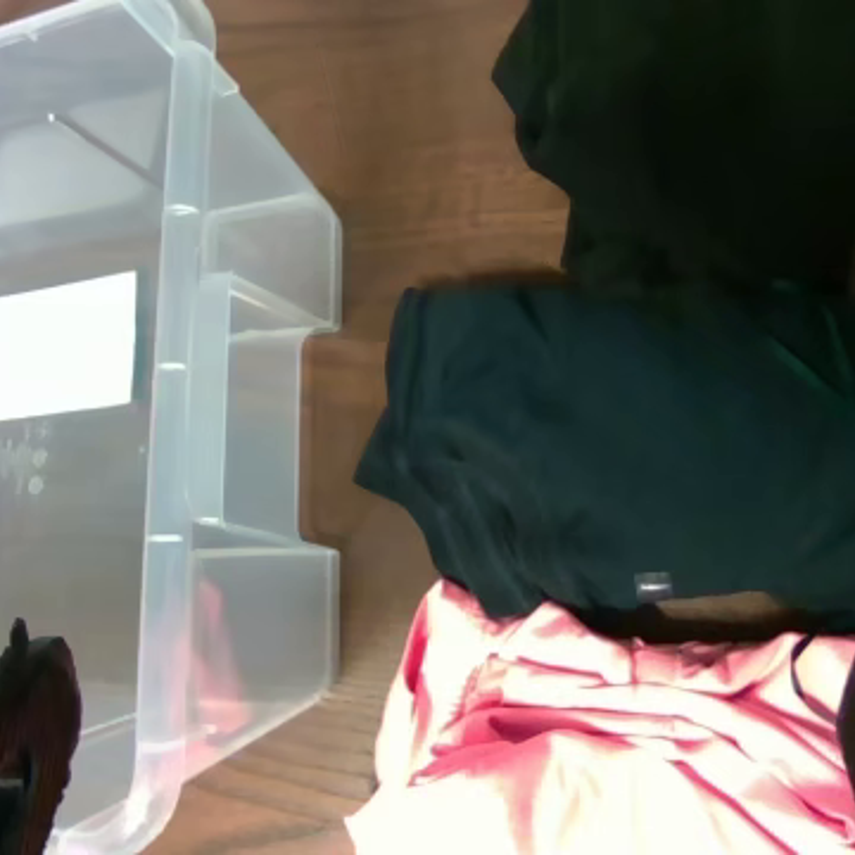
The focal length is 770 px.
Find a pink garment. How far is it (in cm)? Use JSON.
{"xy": [573, 739], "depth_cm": 26.2}
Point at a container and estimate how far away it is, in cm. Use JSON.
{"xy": [24, 226], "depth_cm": 40.3}
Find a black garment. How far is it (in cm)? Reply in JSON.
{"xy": [699, 105], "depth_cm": 26.2}
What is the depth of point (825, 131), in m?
0.28
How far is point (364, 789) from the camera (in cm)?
32.2
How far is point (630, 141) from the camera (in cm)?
25.8
